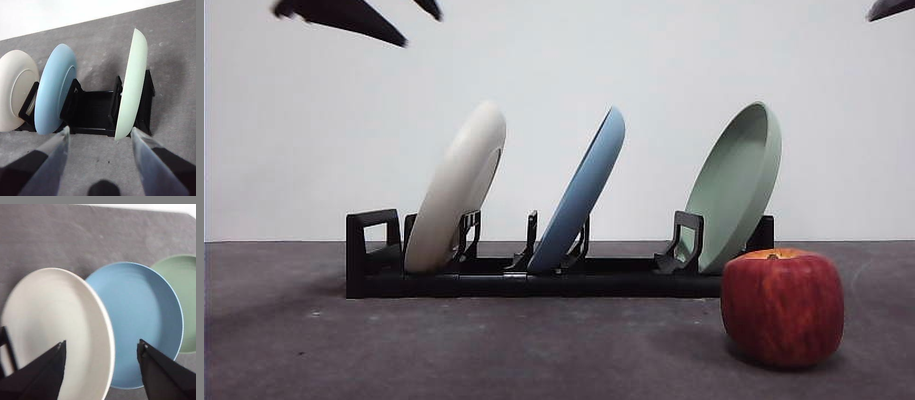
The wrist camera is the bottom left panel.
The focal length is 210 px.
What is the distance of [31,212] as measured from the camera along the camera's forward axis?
554 millimetres

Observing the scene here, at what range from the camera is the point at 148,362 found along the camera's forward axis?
0.100 m

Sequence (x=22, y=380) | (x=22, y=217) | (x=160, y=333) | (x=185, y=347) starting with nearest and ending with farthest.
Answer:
(x=22, y=380), (x=160, y=333), (x=185, y=347), (x=22, y=217)

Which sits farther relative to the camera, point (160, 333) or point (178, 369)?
point (160, 333)

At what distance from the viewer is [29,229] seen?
0.520 m

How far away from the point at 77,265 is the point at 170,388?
474 millimetres

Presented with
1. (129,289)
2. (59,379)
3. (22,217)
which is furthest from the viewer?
(22,217)

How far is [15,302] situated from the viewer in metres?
0.324

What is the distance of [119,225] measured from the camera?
0.679 m

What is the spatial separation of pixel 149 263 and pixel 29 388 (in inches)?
23.95

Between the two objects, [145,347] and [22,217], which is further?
[22,217]

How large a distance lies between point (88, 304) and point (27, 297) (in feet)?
0.352

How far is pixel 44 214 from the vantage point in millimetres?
571

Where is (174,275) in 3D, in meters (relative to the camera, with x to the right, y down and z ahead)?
(0.163, -0.057, 0.447)

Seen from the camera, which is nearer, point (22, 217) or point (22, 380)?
point (22, 380)

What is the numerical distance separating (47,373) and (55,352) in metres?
0.014

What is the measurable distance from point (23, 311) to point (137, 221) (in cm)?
56.4

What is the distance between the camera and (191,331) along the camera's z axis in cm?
42.7

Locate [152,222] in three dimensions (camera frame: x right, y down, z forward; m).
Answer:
(0.197, -0.291, 0.772)

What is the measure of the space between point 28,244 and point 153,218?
504 millimetres

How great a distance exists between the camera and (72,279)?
266mm

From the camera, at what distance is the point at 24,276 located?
0.444 m

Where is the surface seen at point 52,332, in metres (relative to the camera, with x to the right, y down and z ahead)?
(-0.064, 0.043, 0.298)
